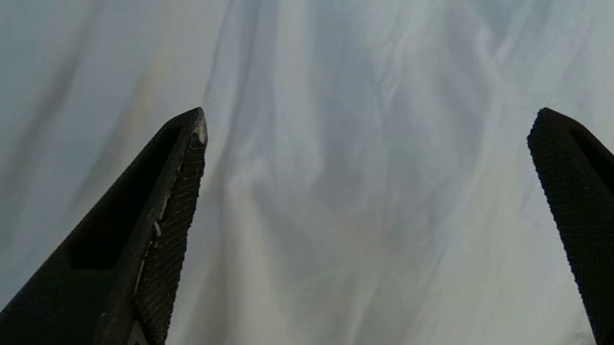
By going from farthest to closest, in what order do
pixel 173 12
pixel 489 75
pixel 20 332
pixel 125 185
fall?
pixel 489 75, pixel 173 12, pixel 125 185, pixel 20 332

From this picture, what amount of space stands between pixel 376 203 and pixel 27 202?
9.3cm

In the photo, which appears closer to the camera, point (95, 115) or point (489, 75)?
point (95, 115)

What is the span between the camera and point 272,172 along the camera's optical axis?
0.472 ft

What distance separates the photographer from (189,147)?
10.4 cm

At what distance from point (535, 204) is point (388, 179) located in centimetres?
8.6

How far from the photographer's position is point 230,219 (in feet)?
0.45

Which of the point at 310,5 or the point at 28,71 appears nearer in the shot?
the point at 28,71

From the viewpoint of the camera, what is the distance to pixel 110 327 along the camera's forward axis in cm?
6.9

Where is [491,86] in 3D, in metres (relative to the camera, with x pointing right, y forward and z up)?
(0.071, 0.189, 0.033)

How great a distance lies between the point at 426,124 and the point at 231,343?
92 mm

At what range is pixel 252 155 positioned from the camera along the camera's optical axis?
0.14 metres

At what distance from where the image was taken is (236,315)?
13.5 cm

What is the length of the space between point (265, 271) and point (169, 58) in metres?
0.06

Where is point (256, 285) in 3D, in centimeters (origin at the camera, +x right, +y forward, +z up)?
(-1.3, 13.8, -3.0)

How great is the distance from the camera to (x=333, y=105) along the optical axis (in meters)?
0.15

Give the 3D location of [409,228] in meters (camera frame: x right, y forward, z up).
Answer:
(0.033, 0.160, -0.017)

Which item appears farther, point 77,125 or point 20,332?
point 77,125

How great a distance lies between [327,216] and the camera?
14.8 centimetres

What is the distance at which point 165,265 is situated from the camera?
0.09 m

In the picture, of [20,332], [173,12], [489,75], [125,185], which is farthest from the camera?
[489,75]

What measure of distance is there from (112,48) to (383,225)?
0.09 meters

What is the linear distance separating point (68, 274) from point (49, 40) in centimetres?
5.8
